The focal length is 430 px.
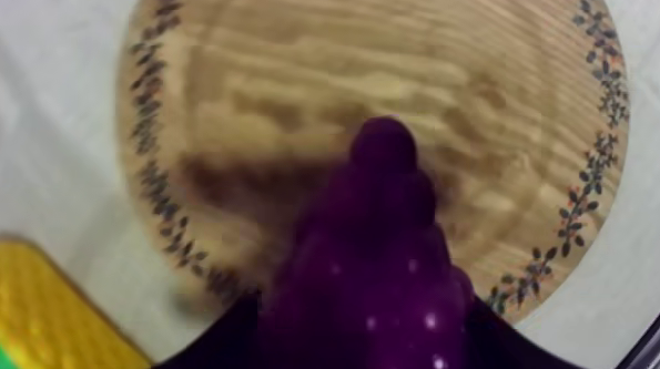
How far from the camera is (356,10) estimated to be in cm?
23.6

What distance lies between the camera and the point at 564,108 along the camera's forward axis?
0.752ft

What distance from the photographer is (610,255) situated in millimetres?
246

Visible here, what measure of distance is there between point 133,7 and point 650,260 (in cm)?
41.1

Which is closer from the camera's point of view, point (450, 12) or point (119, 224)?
point (450, 12)

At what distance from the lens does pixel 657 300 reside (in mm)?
245

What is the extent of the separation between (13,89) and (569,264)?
453mm

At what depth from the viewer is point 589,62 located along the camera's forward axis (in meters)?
0.222

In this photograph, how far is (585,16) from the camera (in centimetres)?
21.6

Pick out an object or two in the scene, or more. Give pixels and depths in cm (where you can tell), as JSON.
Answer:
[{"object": "board", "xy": [395, 73], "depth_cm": 24.0}, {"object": "grapes", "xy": [378, 275]}, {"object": "basket", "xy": [40, 317]}]

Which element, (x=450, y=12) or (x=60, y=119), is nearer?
(x=450, y=12)

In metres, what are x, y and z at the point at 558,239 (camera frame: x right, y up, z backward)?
(0.147, -0.036, -0.247)

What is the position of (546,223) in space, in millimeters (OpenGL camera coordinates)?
(136, -24, -245)

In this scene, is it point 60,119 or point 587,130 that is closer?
point 587,130

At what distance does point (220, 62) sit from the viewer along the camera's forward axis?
25.3cm

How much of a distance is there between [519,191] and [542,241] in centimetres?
3.8

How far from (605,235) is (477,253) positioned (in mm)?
94

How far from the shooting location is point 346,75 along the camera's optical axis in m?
0.244
